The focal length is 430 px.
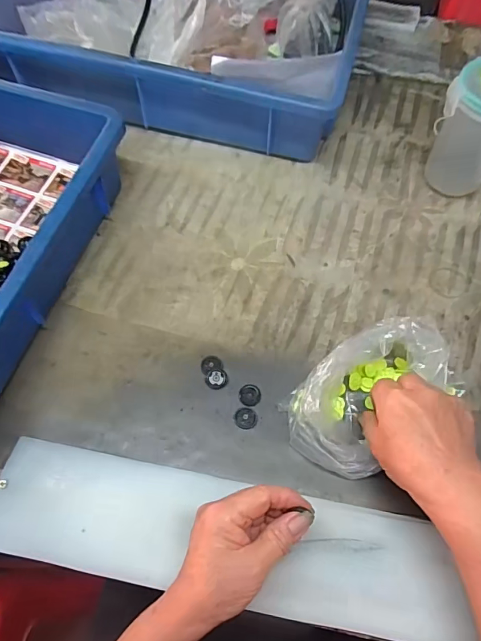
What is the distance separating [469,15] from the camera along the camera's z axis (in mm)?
1640

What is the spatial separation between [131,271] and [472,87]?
0.367 m

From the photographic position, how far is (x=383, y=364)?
404 mm

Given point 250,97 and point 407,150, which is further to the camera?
point 407,150

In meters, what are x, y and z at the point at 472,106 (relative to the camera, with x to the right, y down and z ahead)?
(0.218, -0.191, 0.452)

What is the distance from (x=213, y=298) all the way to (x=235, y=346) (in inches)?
2.36

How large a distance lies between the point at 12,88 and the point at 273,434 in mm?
433

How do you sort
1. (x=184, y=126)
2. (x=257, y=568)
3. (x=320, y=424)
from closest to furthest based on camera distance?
(x=257, y=568), (x=320, y=424), (x=184, y=126)

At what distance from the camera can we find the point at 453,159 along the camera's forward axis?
51.2 cm

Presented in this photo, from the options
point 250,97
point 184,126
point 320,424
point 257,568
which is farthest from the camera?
point 184,126

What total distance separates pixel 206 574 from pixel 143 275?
0.309m

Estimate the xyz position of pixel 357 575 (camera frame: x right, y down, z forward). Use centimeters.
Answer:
(9.2, 19.9, 29.7)

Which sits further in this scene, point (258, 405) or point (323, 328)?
point (323, 328)

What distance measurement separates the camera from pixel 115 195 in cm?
50.2

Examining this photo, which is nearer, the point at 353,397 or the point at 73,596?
the point at 353,397

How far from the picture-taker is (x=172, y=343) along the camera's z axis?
0.419 m

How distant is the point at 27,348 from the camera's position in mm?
403

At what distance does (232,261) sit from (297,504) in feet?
0.897

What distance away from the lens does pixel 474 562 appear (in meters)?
0.244

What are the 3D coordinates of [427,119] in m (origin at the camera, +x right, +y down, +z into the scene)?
(0.230, -0.234, 0.589)

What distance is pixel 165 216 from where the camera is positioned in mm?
503

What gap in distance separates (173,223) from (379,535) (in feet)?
1.232

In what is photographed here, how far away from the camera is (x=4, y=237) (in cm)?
46.8
